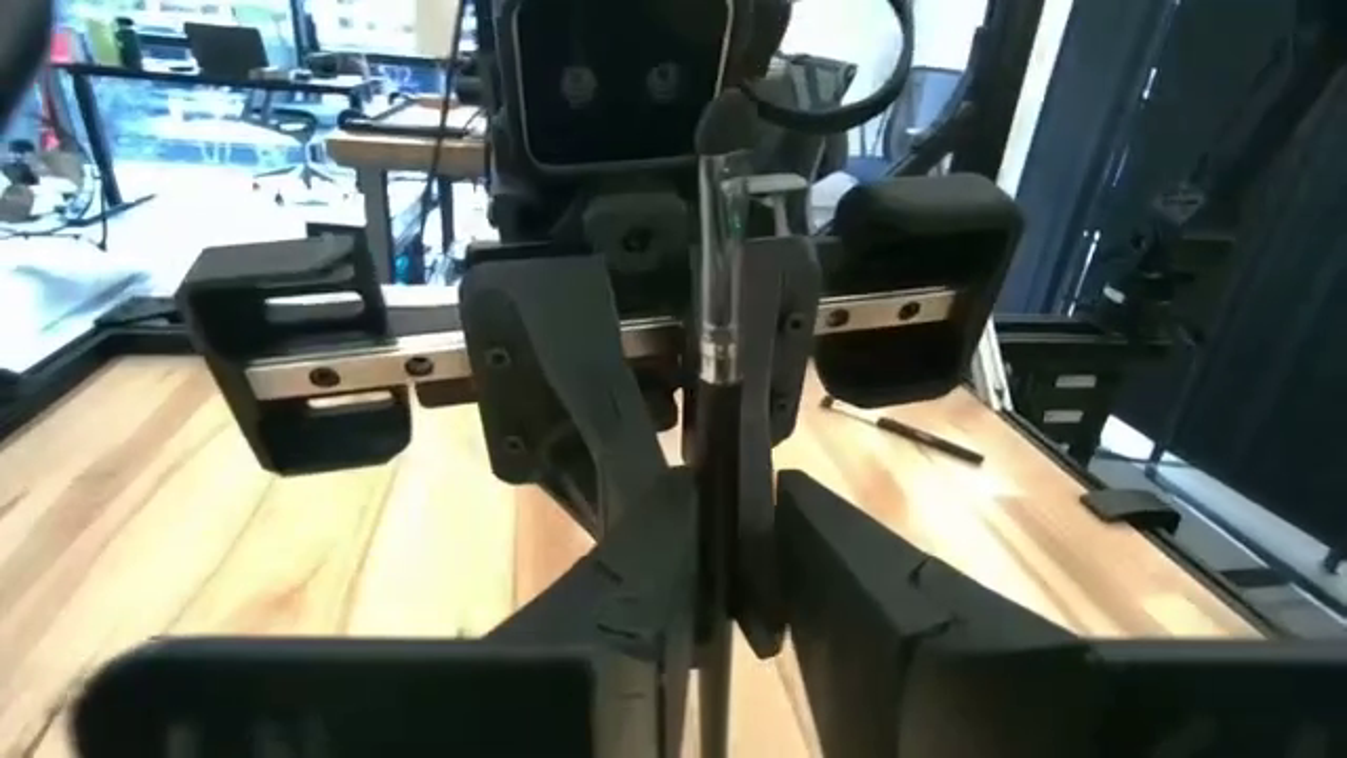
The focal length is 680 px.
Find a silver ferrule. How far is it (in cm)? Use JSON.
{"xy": [722, 169], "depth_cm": 9.7}
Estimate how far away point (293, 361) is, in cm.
15.3
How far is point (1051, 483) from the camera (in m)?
0.490
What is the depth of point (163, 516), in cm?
37.9
